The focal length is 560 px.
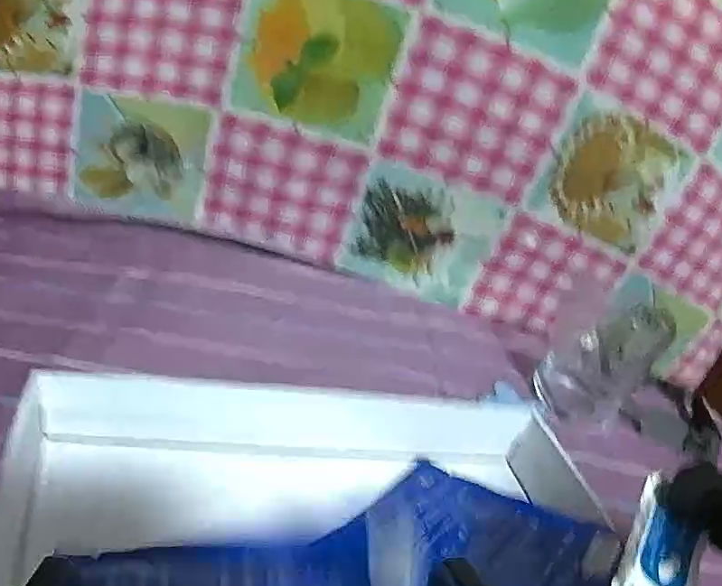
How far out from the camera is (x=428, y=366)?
397 millimetres

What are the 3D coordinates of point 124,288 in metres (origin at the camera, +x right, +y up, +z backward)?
(-0.169, 0.008, -0.377)

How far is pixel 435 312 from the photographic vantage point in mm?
480

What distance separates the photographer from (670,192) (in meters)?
0.418

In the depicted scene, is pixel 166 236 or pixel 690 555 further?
pixel 166 236

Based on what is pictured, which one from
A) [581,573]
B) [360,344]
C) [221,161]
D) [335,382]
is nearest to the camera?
[581,573]

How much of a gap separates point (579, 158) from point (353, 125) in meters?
0.179

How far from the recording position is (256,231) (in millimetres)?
479

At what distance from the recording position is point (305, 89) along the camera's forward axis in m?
0.408

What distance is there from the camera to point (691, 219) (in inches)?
16.88

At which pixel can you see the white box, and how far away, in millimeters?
[241,413], 252 millimeters

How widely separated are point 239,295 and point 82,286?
0.117m

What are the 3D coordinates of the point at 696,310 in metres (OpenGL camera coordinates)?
(0.337, 0.003, -0.484)

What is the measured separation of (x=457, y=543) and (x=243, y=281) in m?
0.274

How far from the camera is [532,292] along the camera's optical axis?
49.5cm

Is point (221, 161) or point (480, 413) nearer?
point (480, 413)

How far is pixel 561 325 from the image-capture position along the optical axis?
0.389 meters

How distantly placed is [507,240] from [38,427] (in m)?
0.387
